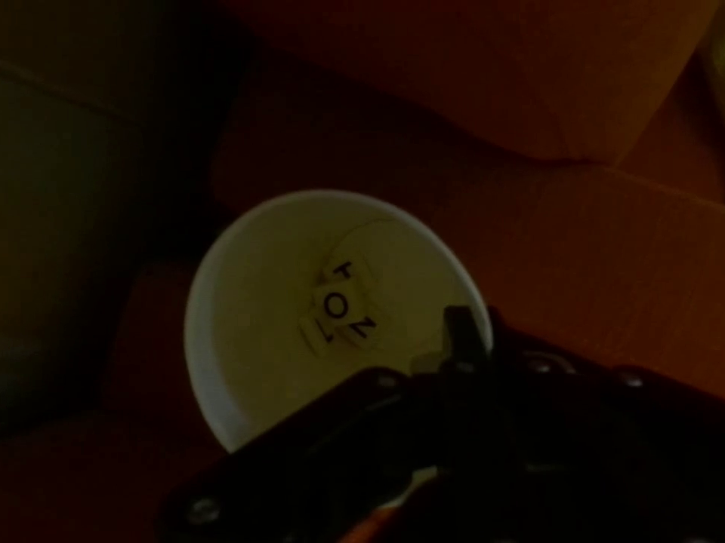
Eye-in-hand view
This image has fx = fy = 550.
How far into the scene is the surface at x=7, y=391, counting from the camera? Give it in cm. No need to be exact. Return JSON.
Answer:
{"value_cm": 28}
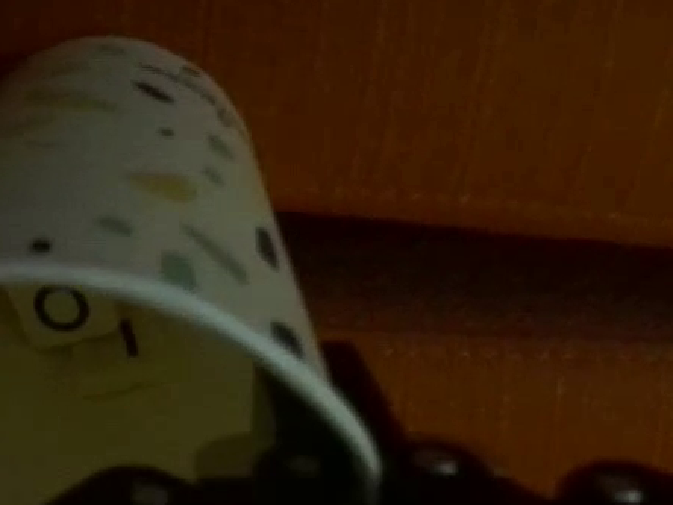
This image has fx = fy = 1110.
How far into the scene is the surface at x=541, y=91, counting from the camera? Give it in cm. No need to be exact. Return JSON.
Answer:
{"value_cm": 22}
